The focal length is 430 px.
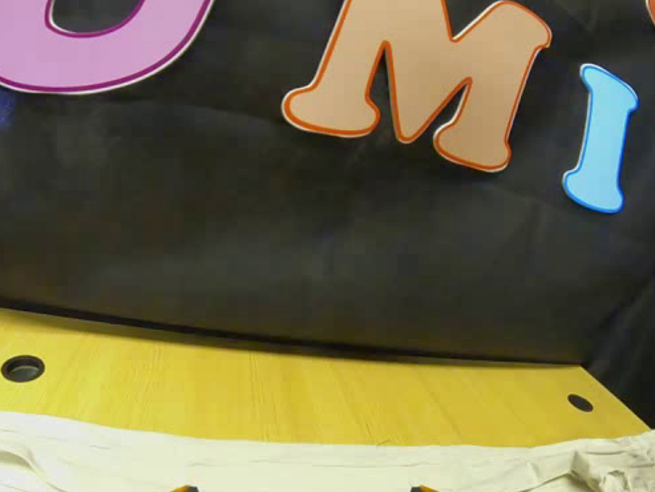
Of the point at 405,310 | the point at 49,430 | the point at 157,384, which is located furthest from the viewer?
the point at 405,310

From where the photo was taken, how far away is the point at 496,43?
0.457 m

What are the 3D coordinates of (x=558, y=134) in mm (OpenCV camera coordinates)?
(332, -197, 539)

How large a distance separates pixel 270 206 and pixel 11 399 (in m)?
0.380

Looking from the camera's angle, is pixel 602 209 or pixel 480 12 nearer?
pixel 480 12

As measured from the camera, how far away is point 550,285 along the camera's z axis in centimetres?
62.4

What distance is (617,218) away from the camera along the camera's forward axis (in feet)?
2.016

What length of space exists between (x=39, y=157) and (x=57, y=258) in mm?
139

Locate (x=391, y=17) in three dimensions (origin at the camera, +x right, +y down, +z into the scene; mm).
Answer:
(71, -289, 405)

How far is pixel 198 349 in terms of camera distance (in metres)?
0.523

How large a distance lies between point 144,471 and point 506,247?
1.810ft

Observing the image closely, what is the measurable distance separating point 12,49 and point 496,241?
2.149ft

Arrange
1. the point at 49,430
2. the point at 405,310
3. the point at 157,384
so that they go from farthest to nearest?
1. the point at 405,310
2. the point at 157,384
3. the point at 49,430

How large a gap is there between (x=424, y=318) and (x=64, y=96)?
1.805 feet

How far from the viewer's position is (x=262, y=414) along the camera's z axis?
43.0 centimetres

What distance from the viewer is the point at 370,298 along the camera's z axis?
1.806 feet

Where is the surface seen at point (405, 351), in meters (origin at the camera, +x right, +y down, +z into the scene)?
(0.120, 0.178, 0.614)

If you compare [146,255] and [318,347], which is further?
[318,347]

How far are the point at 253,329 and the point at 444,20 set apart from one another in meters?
0.498

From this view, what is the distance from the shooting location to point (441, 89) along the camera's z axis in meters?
0.466

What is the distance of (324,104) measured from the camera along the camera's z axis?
43.4 centimetres

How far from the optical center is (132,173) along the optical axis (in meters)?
0.412
